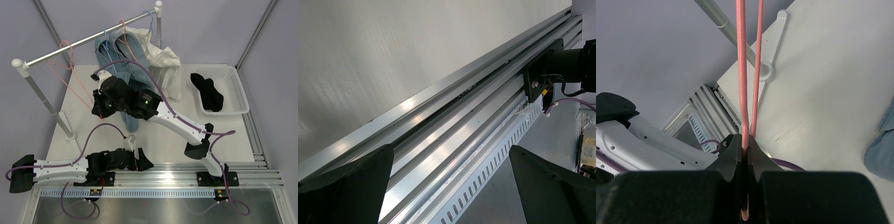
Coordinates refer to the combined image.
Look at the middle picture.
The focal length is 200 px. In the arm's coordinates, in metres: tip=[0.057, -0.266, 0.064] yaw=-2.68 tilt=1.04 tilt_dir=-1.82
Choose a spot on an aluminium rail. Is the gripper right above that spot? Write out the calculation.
Aluminium rail: pixel (459, 128)
Spot straight below the gripper: (400, 136)
Offset right in the image ~ 0.075 m
Offset up in the image ~ 0.001 m
Image right, in the arm's axes = (cos(yaw), sin(yaw)) = (cos(-2.68), sin(-2.68)) = (-0.895, -0.445)
Image up, in the arm's axes = (-sin(yaw), cos(yaw)) = (0.445, -0.895)
Move = offset right * image right + offset up * image up = 0.075 * (-0.895, -0.445) + 0.001 * (0.445, -0.895) = (-0.067, -0.034) m
Goal = tip + move = (0.057, -0.266) + (-0.067, -0.034) = (-0.010, -0.300) m
Distance to move = sqrt((-0.067)**2 + (-0.034)**2) = 0.075 m
Lined up (within 0.02 m)? 0.075 >= 0.02, so no
